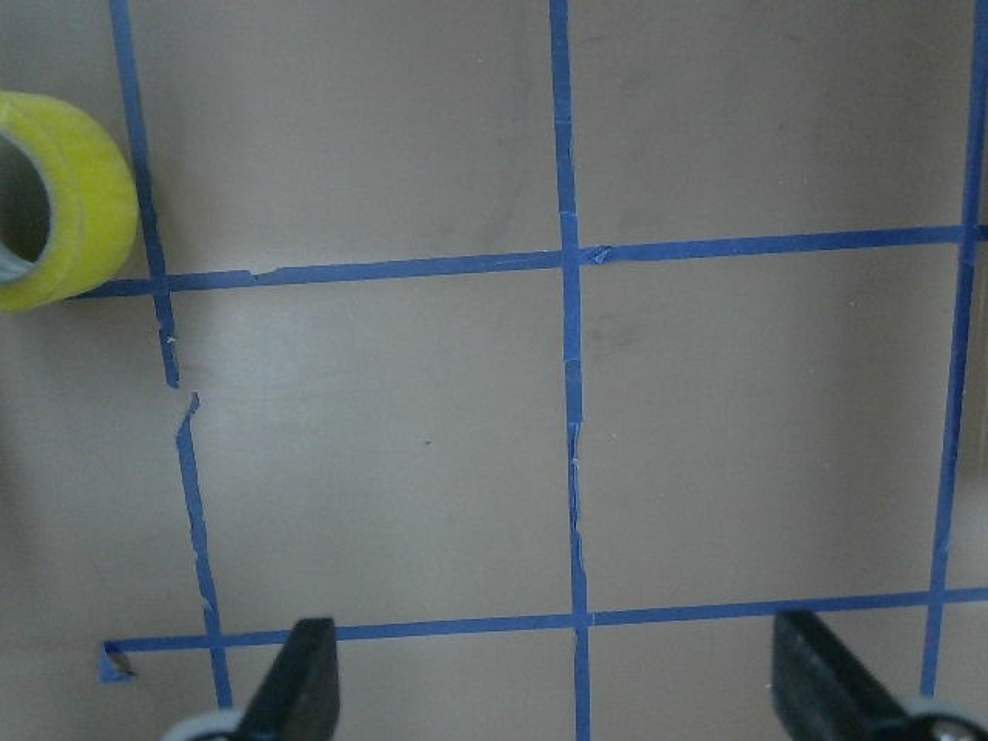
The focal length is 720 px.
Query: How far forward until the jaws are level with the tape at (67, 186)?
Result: 0.195 m
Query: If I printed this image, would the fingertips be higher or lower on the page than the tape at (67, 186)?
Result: lower
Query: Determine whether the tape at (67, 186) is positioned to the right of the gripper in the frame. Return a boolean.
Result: false
